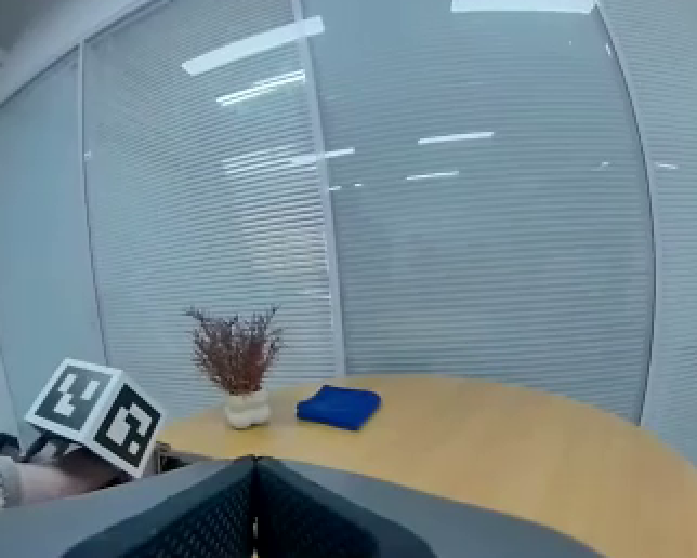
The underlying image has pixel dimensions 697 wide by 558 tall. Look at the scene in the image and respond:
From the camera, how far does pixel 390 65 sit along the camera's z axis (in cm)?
96.7

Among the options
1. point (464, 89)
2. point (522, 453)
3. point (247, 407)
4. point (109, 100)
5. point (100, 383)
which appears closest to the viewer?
point (100, 383)

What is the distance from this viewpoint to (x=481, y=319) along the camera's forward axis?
99.5 cm

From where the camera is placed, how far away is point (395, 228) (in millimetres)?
1006

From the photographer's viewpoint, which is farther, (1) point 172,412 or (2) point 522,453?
(1) point 172,412

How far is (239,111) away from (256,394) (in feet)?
3.077

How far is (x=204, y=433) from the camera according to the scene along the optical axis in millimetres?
585

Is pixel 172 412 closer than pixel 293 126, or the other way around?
pixel 293 126

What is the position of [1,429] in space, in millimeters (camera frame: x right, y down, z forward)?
(-2139, 957, 1188)

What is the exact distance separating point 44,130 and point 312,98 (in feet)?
4.586

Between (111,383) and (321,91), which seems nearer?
(111,383)

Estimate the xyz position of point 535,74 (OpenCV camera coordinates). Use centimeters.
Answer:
(60.9, -62.9, 92.0)

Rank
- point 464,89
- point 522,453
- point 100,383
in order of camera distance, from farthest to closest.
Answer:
point 464,89 > point 522,453 > point 100,383

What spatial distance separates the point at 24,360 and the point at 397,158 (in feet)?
7.033

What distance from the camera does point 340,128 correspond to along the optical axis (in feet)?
3.281

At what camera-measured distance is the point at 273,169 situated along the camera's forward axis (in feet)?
3.379

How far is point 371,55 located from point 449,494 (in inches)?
45.54

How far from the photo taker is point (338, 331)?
40.78 inches

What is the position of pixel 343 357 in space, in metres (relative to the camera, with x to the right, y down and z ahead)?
(-0.013, 0.253, 1.039)

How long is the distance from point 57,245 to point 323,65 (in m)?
1.409

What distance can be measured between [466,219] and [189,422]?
928 millimetres

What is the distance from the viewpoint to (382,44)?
3.160 feet

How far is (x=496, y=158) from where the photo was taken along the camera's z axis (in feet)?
3.142
